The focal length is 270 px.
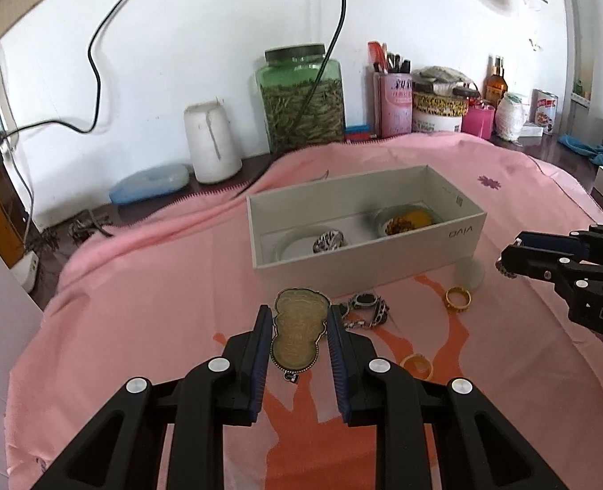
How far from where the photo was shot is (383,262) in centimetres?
18.7

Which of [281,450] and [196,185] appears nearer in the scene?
[281,450]

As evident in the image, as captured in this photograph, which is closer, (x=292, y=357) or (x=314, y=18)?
(x=292, y=357)

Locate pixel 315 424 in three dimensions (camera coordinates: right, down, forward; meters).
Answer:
(0.008, 0.102, 0.131)

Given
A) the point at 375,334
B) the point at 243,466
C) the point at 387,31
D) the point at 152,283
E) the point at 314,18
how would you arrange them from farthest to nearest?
1. the point at 387,31
2. the point at 314,18
3. the point at 152,283
4. the point at 375,334
5. the point at 243,466

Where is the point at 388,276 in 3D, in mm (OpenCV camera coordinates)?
(65, 24, 199)

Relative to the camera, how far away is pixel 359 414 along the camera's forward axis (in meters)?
0.07

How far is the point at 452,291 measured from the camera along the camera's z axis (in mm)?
187

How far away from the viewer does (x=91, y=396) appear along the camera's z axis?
0.473 ft

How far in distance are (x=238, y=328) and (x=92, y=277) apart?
0.20m

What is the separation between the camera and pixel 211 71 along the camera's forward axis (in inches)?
13.41

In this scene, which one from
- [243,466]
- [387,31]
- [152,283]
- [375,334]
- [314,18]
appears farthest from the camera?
[387,31]

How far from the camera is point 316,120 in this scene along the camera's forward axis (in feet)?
1.15

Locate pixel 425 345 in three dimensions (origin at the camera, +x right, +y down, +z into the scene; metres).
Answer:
(0.082, 0.066, 0.160)

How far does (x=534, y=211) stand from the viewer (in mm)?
242

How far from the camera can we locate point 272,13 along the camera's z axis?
0.30 metres

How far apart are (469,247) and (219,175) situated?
13.07 inches

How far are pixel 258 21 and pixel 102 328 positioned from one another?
443 millimetres

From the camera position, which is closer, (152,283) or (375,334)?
(375,334)

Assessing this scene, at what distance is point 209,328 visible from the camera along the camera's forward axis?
0.19 m

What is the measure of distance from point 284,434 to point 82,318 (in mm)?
228

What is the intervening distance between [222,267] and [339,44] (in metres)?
0.39

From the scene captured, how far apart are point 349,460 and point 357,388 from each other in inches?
3.27
